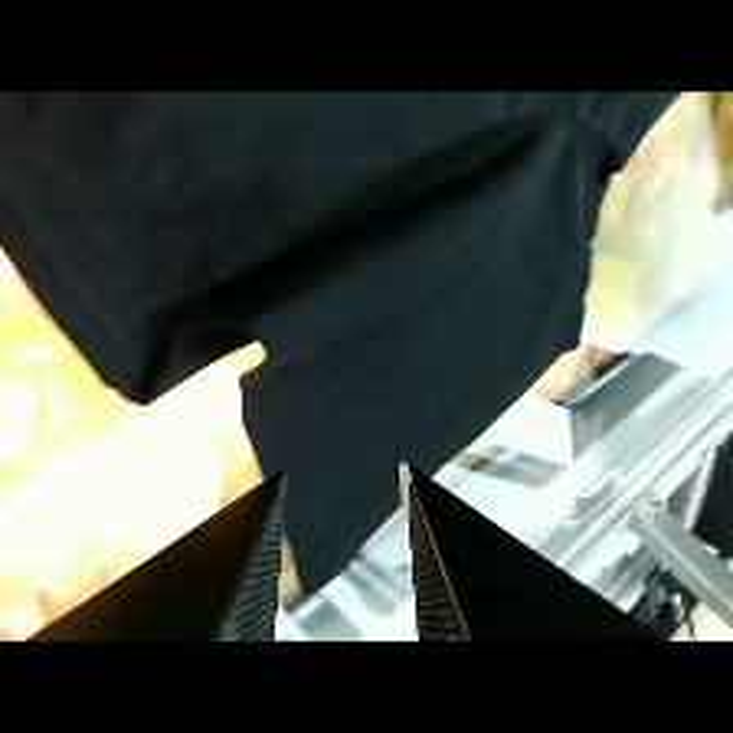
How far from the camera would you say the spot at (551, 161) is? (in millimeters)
308 millimeters
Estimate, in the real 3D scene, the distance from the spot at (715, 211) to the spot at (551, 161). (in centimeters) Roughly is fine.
26 centimeters
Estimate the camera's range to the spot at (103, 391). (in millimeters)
225 millimeters
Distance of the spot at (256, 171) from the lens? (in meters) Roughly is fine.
0.21 meters
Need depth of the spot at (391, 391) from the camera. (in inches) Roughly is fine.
12 inches
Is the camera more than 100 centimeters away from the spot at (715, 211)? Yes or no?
no
